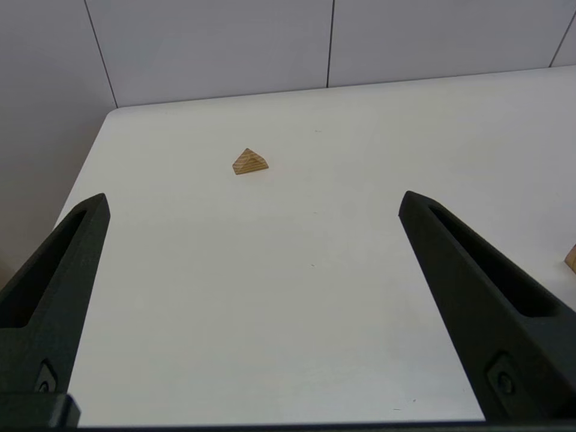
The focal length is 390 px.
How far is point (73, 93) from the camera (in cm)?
70.6
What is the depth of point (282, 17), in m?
0.627
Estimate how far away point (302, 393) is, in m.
0.314
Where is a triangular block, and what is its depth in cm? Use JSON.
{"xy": [249, 162], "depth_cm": 54.5}
